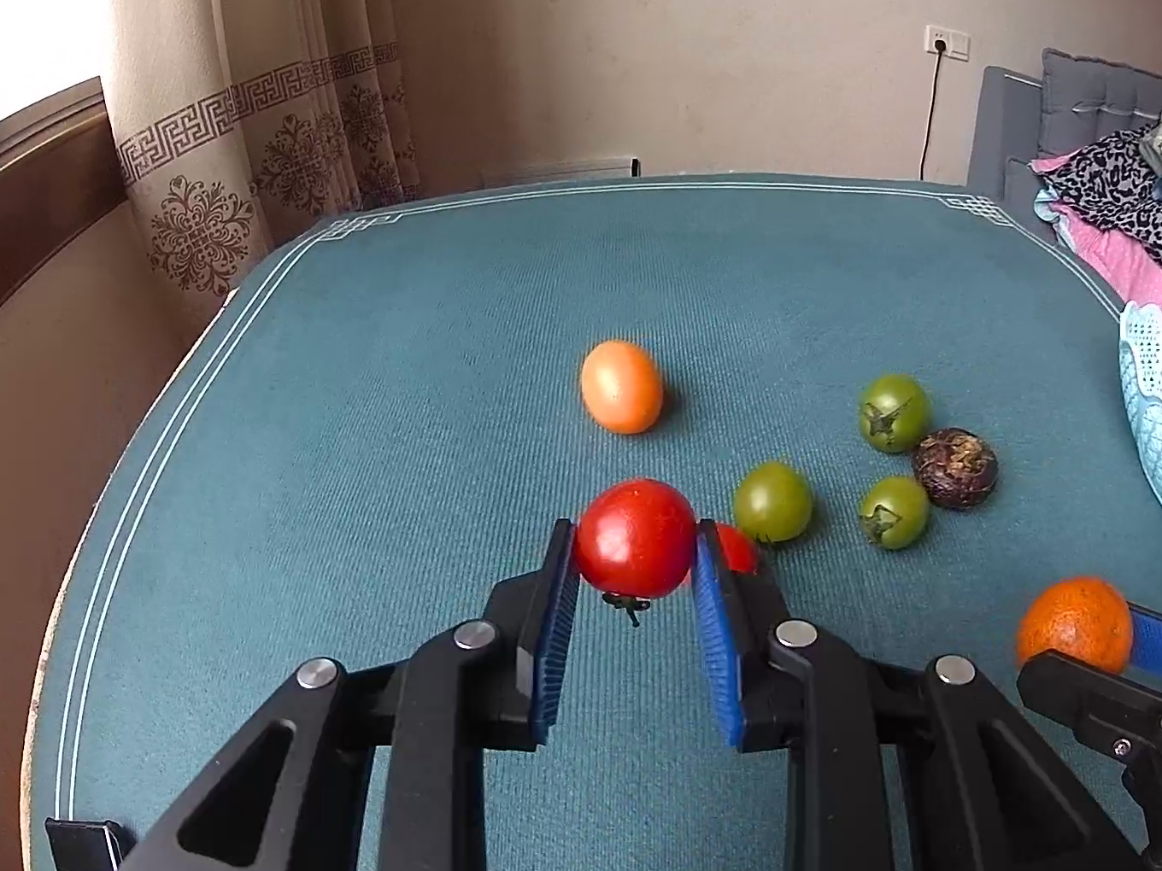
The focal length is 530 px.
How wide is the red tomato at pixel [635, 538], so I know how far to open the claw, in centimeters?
Maybe 2.6 cm.
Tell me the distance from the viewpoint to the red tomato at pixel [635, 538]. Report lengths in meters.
It's about 0.107 m away.
